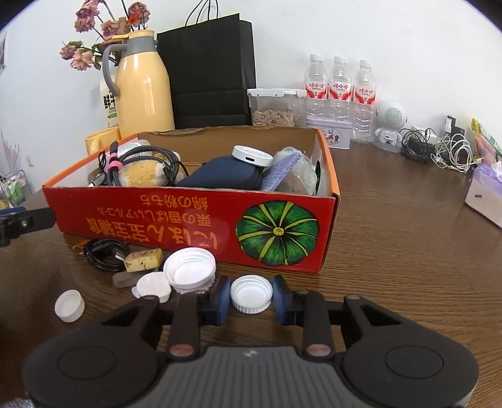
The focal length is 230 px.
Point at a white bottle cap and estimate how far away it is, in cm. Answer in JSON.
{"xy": [251, 293], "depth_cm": 12.6}
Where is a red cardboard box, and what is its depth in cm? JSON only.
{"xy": [157, 213], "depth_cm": 17.8}
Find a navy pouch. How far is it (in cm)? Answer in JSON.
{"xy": [223, 177], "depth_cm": 19.1}
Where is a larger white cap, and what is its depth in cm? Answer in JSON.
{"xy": [190, 267], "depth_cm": 16.4}
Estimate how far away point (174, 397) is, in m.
0.04
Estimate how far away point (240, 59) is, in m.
0.43
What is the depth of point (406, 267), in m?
0.18
